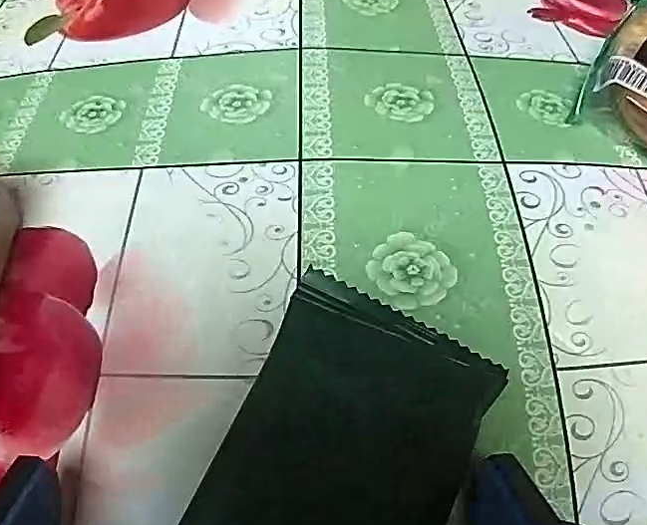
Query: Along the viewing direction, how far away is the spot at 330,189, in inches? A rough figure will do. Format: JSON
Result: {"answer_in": 7}
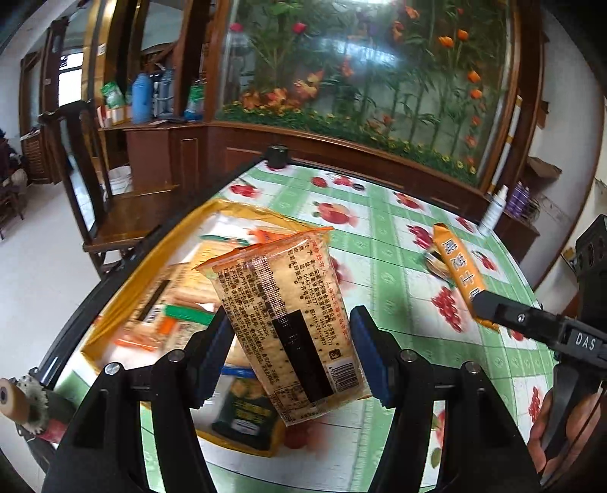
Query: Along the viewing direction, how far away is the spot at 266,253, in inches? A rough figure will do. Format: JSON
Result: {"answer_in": 4}
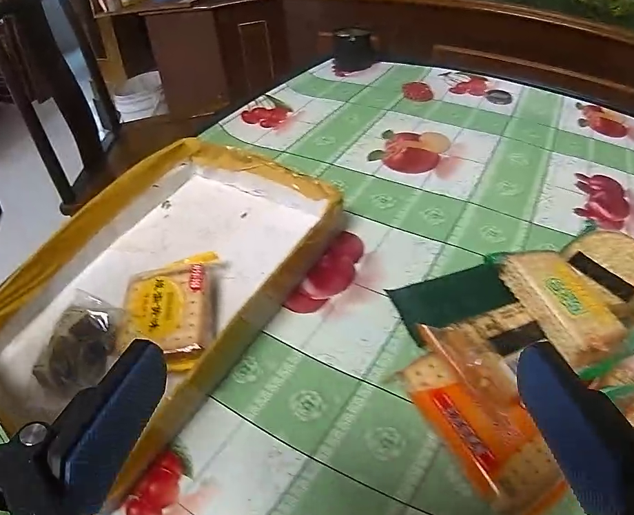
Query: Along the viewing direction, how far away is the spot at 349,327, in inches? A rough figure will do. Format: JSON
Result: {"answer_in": 11}
